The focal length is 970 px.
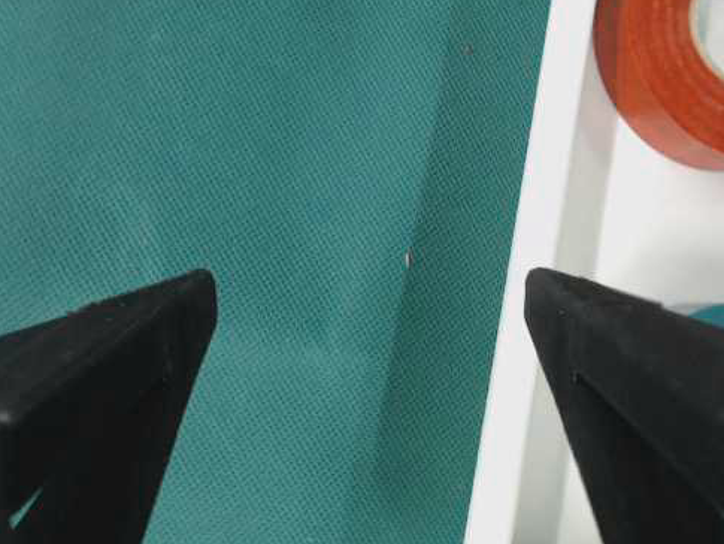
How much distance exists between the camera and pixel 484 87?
0.263m

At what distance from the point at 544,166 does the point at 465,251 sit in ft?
0.143

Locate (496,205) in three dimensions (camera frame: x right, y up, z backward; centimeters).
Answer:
(3.6, 1.8, -26.1)

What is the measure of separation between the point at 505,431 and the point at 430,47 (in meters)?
0.107

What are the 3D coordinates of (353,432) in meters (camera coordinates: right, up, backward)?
(-0.002, -0.041, -0.246)

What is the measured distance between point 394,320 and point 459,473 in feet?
0.141

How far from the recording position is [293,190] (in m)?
0.247

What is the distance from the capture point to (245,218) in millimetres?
244

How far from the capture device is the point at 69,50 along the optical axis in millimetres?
236

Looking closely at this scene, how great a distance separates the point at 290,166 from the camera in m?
0.248

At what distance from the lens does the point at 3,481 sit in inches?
3.43

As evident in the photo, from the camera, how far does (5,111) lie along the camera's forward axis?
0.231 metres

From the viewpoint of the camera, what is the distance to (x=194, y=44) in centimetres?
24.4

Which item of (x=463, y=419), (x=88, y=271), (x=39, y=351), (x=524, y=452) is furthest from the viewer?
(x=463, y=419)

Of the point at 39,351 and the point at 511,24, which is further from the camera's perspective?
the point at 511,24

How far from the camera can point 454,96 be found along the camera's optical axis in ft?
0.855

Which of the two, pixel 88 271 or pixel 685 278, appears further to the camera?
pixel 685 278

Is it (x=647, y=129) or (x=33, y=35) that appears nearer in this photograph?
(x=33, y=35)

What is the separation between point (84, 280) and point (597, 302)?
0.142 metres

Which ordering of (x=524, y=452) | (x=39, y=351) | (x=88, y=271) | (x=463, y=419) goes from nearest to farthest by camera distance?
(x=39, y=351) → (x=524, y=452) → (x=88, y=271) → (x=463, y=419)

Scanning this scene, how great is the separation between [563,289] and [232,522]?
0.426 ft

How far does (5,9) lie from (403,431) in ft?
0.468

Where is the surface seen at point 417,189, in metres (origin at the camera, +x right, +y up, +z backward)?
(0.015, 0.022, -0.256)
